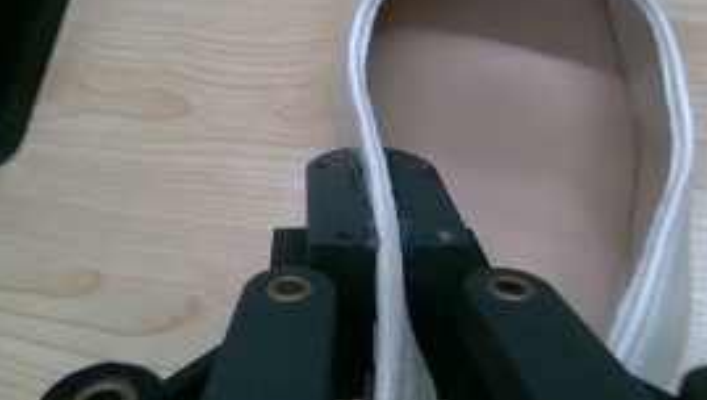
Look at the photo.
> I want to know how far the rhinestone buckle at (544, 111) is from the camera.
I can't see the rhinestone buckle here.
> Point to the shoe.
(513, 77)
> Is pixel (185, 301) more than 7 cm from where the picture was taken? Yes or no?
yes
